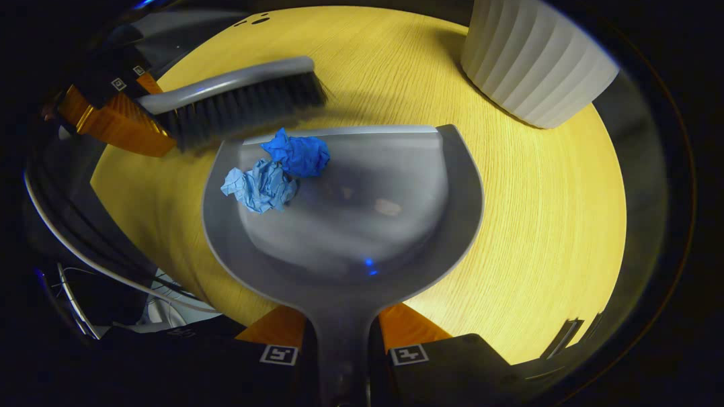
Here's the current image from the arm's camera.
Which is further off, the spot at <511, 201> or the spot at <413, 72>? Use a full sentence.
As for the spot at <511, 201> and the spot at <413, 72>, the farther away is the spot at <413, 72>.
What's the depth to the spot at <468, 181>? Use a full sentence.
The spot at <468, 181> has a depth from the camera of 14.1 cm.
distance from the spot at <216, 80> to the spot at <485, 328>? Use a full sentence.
The Euclidean distance from the spot at <216, 80> to the spot at <485, 328> measures 28.4 cm.
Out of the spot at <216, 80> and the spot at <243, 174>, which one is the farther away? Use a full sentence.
As for the spot at <216, 80> and the spot at <243, 174>, the farther away is the spot at <243, 174>.
